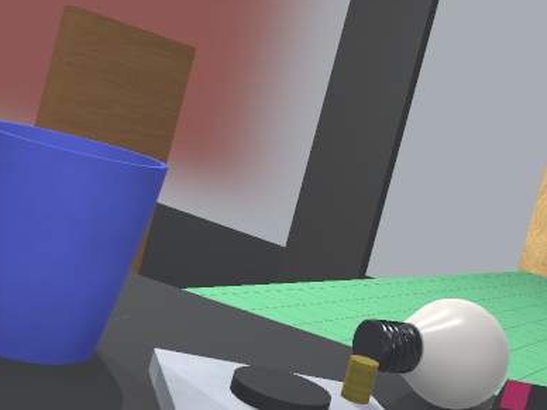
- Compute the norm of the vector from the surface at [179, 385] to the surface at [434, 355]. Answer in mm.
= 145
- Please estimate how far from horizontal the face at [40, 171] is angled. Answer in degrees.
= 86
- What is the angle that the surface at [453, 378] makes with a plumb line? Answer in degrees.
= 15
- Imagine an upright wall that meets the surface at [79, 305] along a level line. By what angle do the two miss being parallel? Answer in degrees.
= 9
